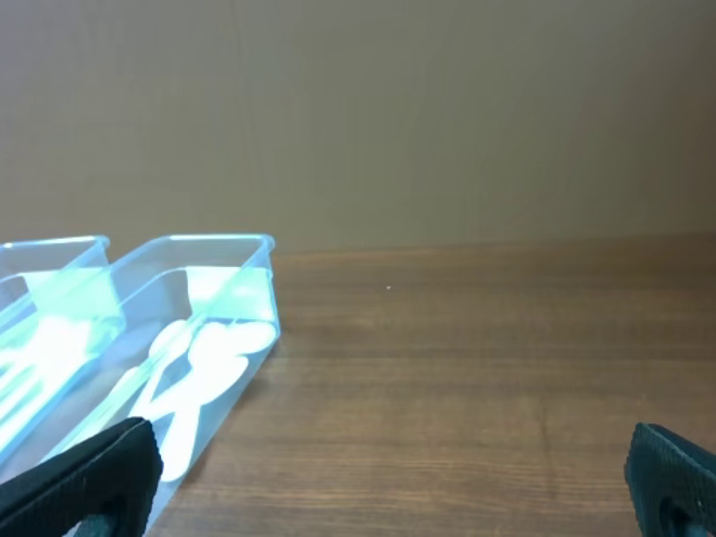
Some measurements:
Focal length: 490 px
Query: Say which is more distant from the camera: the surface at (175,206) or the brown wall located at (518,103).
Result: the surface at (175,206)
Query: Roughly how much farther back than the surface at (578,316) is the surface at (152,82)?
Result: 15.0 cm
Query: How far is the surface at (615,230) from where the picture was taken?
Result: 58.3 cm
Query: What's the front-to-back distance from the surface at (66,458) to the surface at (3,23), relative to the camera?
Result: 51.0 cm
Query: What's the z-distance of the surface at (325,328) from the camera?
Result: 48.1 cm
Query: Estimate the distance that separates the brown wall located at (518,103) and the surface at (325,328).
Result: 33.1 cm
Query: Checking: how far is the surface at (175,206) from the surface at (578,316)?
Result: 51.5 cm
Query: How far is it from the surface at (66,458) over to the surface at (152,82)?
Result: 60.6 cm
